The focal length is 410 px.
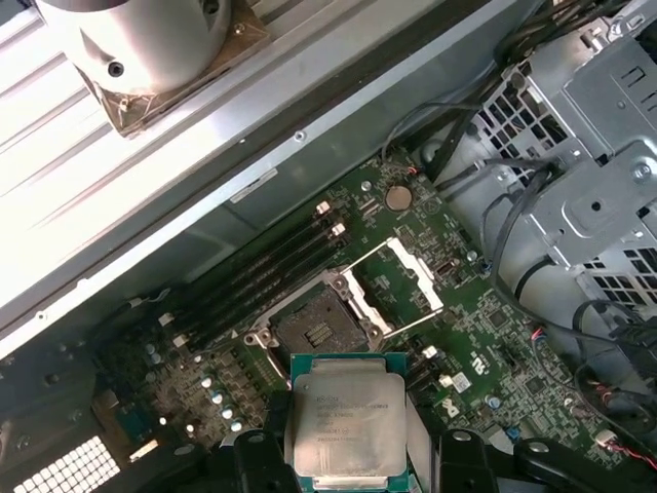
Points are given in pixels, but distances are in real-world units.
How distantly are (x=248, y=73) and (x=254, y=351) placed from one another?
0.241 m

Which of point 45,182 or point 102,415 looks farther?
point 45,182

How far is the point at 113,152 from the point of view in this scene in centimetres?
36.1

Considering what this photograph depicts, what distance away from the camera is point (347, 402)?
0.154 meters

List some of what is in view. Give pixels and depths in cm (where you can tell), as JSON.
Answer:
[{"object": "cover", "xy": [420, 273]}, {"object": "memory sticks", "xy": [256, 273], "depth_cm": 32.3}]

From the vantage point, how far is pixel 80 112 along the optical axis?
14.41 inches

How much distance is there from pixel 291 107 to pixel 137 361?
24.6 cm

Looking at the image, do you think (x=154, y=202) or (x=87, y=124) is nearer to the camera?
(x=154, y=202)

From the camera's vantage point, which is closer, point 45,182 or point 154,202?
point 154,202

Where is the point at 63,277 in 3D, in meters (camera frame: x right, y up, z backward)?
(-0.115, -0.012, -0.176)

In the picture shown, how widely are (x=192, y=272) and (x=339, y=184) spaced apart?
136 millimetres

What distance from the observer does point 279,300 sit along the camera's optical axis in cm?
32.2

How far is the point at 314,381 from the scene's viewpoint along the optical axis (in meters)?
0.155

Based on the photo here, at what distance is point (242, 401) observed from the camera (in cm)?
31.7

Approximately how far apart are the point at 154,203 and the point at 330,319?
17.7cm

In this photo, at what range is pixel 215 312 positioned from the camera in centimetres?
32.2

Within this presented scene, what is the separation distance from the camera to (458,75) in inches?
11.34

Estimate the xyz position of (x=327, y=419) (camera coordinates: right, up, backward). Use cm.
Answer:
(0.1, -6.4, -15.4)
